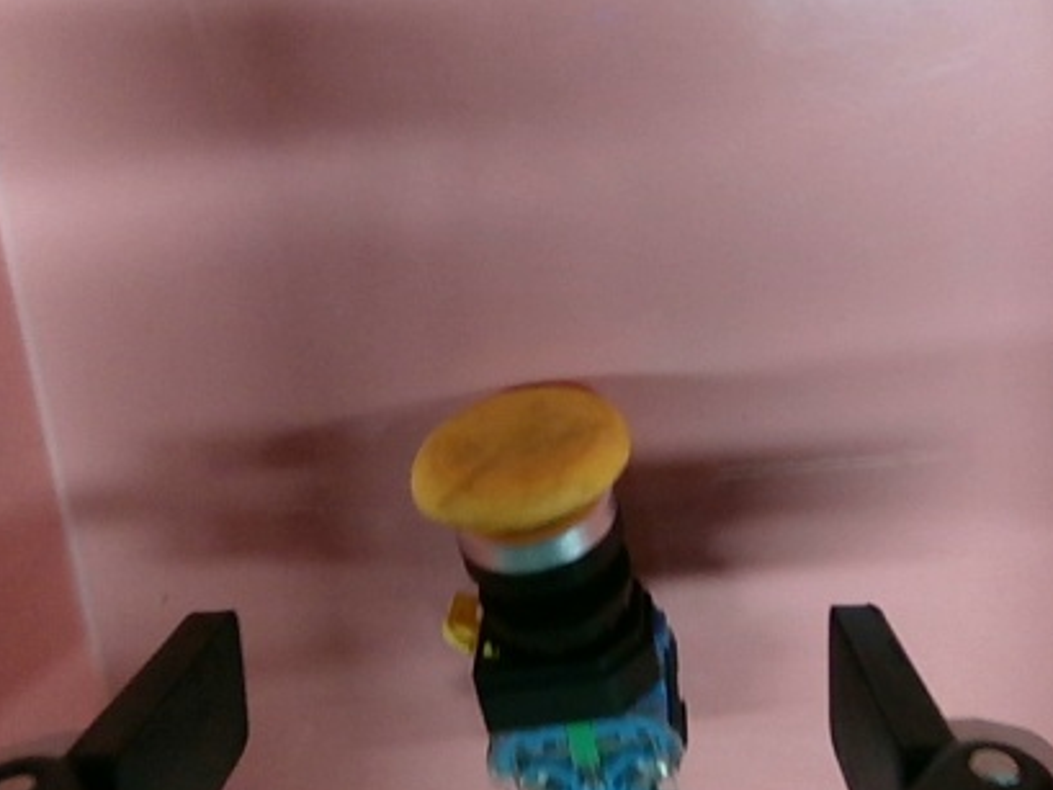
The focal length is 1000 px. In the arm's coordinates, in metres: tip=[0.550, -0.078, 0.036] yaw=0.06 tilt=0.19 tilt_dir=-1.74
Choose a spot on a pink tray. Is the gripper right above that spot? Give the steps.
Pink tray: at (547, 109)
Spot straight below the gripper: (545, 579)
Gap right in the image ≈ 0.000 m
Gap up in the image ≈ 0.079 m
Image right, in the arm's axes = (cos(yaw), sin(yaw)) = (cos(0.06), sin(0.06)) = (0.998, 0.060)
Image up, in the arm's axes = (-sin(yaw), cos(yaw)) = (-0.060, 0.998)
Move = gap right · image right + gap up · image up = 0.000 · (0.998, 0.060) + 0.079 · (-0.060, 0.998) = (-0.005, 0.079) m
Goal = tip + move = (0.550, -0.078) + (-0.005, 0.079) = (0.545, 0.001) m
Distance to move = √((-0.005)² + 0.079²) = 0.079 m
Lined up (within 0.02 m)? 0.079 ≥ 0.02, so no
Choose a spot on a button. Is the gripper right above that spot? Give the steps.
Button: at (539, 611)
Spot straight below the gripper: (545, 579)
Gap right in the image ≈ -0.001 m
Gap up in the image ≈ -0.007 m
Image right, in the arm's axes = (cos(yaw), sin(yaw)) = (cos(0.06), sin(0.06)) = (0.998, 0.060)
Image up, in the arm's axes = (-sin(yaw), cos(yaw)) = (-0.060, 0.998)
Move = gap right · image right + gap up · image up = -0.001 · (0.998, 0.060) + (-0.007) · (-0.060, 0.998) = (-0.001, -0.007) m
Goal = tip + move = (0.550, -0.078) + (-0.001, -0.007) = (0.549, -0.085) m
Distance to move = √((-0.001)² + (-0.007)²) = 0.007 m
Lined up (within 0.02 m)? 0.007 < 0.02, so yes
